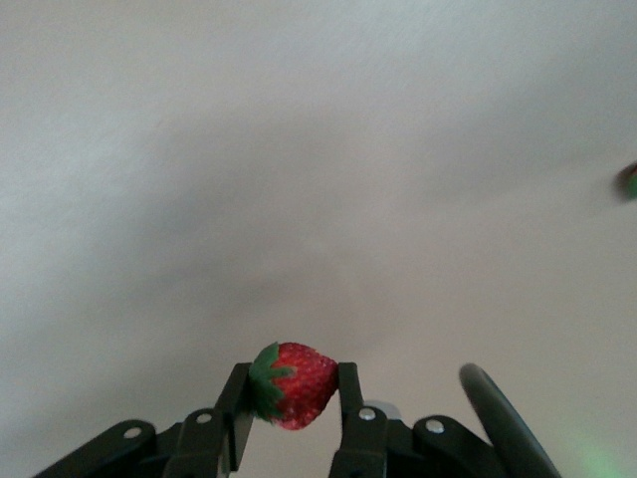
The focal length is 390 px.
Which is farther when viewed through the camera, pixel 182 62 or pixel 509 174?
pixel 509 174

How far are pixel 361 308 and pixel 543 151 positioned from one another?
7.54 inches

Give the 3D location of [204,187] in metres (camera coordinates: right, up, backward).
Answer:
(-0.089, 0.041, -0.295)

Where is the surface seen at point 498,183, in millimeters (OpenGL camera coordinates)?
(139, 44, -300)

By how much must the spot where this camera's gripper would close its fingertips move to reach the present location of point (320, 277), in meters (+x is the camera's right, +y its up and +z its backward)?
(0.011, 0.029, -0.164)

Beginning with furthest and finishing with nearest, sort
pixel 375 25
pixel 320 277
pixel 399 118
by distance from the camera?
pixel 320 277 → pixel 399 118 → pixel 375 25

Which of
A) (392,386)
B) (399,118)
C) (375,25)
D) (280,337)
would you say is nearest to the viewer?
(375,25)

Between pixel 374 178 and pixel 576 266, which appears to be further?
pixel 576 266

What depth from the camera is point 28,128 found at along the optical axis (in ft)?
0.900

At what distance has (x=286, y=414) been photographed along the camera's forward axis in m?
0.136

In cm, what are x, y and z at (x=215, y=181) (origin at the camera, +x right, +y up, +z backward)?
(-8.0, 4.5, -29.3)

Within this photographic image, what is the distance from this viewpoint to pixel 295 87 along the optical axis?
10.57 inches

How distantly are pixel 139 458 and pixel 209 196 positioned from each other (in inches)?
8.64

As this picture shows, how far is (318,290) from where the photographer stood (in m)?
0.333

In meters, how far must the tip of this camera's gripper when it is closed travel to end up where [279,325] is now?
0.185

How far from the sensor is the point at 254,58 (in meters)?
0.261

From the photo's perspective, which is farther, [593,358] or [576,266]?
[593,358]

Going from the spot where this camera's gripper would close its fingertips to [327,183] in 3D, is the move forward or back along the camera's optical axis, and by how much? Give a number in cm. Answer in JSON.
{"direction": "forward", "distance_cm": 13.3}

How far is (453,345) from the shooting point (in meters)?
0.360

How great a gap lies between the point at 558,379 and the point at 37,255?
0.492 meters

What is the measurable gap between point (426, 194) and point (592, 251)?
157mm

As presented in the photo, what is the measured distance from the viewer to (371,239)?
0.316 meters

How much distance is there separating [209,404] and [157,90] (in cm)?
29.2

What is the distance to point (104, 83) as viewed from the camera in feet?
0.866

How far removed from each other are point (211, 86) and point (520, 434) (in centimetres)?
26.4

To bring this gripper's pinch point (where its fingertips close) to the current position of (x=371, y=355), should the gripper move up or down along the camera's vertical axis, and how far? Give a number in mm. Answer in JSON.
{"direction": "down", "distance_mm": 48}

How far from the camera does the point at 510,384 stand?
38.1 cm
